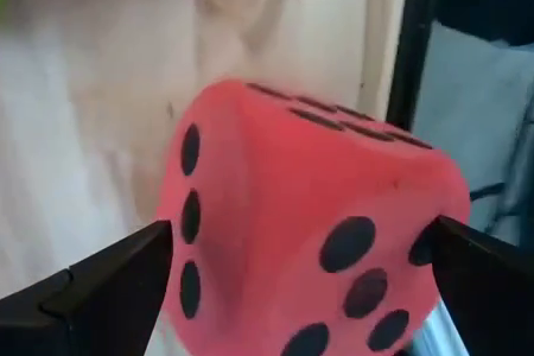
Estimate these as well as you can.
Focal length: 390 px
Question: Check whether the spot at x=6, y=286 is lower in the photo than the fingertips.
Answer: yes

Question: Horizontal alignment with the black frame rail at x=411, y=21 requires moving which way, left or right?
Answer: right

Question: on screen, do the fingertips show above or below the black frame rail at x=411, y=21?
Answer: below

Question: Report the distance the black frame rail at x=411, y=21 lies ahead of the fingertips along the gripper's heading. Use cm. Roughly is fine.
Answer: 9 cm

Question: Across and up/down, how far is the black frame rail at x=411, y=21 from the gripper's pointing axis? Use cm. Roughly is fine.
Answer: right 6 cm and up 6 cm

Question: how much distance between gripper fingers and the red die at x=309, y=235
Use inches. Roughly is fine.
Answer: 1 in

